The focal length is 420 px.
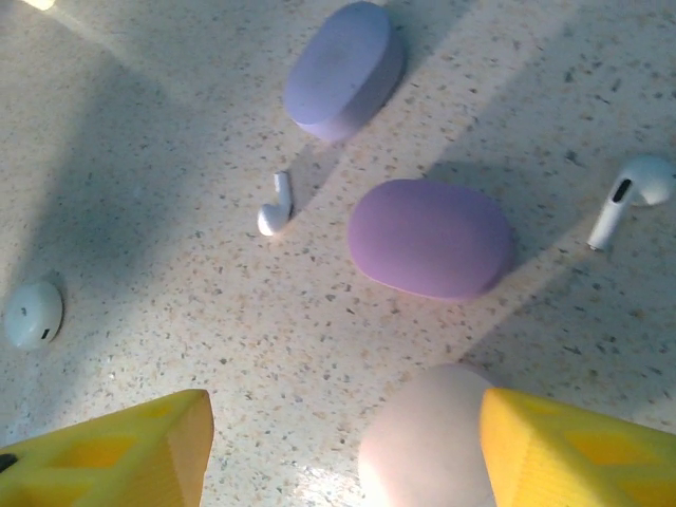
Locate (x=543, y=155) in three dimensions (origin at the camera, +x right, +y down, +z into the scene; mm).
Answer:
(76, -38, 152)

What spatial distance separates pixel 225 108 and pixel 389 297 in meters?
0.155

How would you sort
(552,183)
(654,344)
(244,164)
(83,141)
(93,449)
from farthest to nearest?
(83,141) > (244,164) > (552,183) > (654,344) > (93,449)

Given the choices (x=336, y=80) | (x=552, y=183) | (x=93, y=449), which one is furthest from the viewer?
(x=336, y=80)

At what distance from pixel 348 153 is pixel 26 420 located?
30.3 centimetres

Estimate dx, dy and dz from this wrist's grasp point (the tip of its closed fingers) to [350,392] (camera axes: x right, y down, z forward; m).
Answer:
(0.003, 0.022, 0.082)

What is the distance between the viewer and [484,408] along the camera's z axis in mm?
92

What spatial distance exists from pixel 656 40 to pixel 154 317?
10.49 inches

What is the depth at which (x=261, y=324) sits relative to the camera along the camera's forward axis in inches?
8.06

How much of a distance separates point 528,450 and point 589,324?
84 mm

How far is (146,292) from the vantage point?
25.3 centimetres

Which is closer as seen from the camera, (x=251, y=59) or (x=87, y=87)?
(x=251, y=59)

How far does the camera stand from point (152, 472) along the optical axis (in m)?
0.066

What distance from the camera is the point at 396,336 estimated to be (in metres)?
0.169

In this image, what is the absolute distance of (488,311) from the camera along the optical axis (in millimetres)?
153

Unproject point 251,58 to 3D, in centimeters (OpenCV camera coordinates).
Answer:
(-5.1, -11.6, 24.0)

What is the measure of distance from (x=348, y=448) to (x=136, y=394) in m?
0.142

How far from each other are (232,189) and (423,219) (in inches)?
5.00

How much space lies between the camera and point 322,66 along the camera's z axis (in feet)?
0.584

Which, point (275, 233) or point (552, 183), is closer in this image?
point (552, 183)

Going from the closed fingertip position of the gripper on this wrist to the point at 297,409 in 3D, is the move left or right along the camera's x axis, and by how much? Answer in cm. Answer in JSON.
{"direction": "left", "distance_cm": 2.0}

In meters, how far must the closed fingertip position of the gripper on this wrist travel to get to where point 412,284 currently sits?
0.060

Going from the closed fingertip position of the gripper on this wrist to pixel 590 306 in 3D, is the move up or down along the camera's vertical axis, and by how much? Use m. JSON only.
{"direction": "up", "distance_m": 0.018}

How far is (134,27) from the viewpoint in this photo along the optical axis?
0.313 meters

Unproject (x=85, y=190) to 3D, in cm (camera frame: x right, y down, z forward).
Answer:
(-19.2, -5.1, 30.9)

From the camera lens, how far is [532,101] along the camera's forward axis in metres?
0.157
